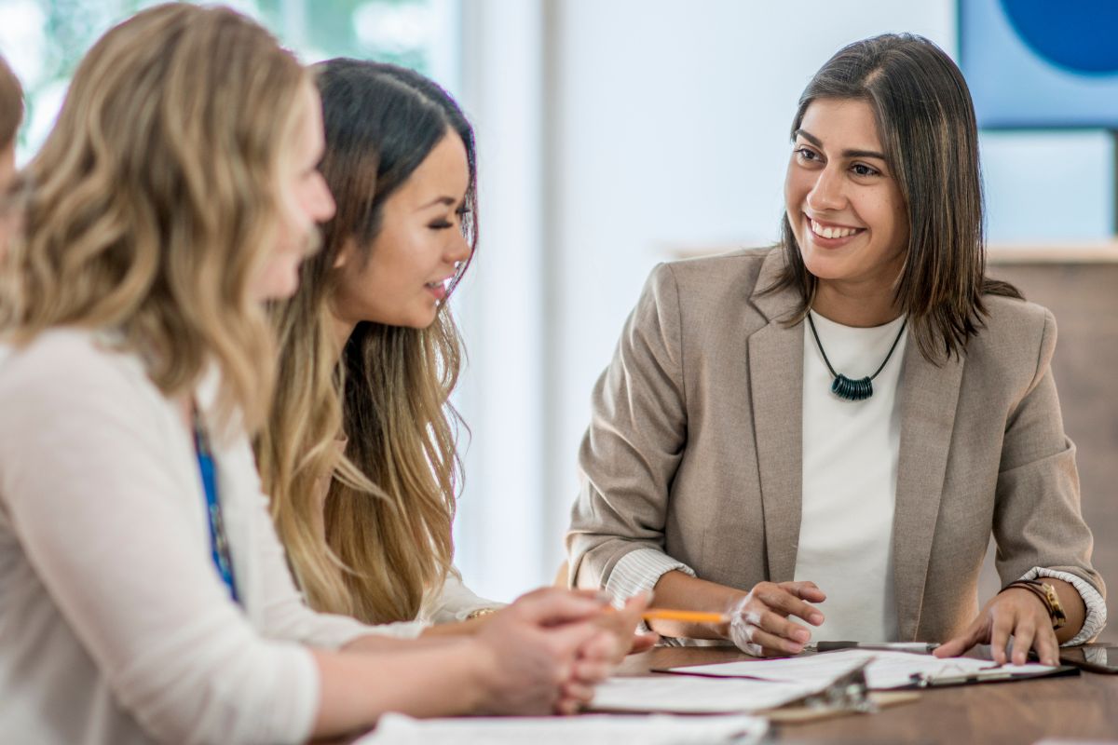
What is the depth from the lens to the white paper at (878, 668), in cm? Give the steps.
Opposite edges: (667, 671), (1062, 668)
Physical size parallel to the image plane ≈ 35.8 cm
Apparent size = sqrt((1062 - 667)^2 + (671 - 668)^2) = 395 px
Focal length ≈ 2710 px
Distance from the camera = focal length * physical size / apparent size = 2710 * 35.8 / 395 = 245.6 cm
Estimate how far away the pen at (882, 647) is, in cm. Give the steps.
Opposite edges: (813, 646), (935, 648)
Physical size parallel to the image plane ≈ 11.6 cm
Apparent size = sqrt((935 - 813)^2 + (648 - 646)^2) = 122 px
Distance from the camera = focal length * physical size / apparent size = 2710 * 11.6 / 122 = 257.7 cm
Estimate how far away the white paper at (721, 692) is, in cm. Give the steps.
Opposite edges: (597, 689), (812, 693)
Physical size parallel to the image plane ≈ 18.5 cm
Apparent size = sqrt((812 - 597)^2 + (693 - 689)^2) = 215 px
Distance from the camera = focal length * physical size / apparent size = 2710 * 18.5 / 215 = 233.2 cm
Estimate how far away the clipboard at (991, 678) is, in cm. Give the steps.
Opposite edges: (910, 683), (1079, 668)
Physical size parallel to the image plane ≈ 15.4 cm
Apparent size = sqrt((1079 - 910)^2 + (683 - 668)^2) = 170 px
Distance from the camera = focal length * physical size / apparent size = 2710 * 15.4 / 170 = 245.5 cm
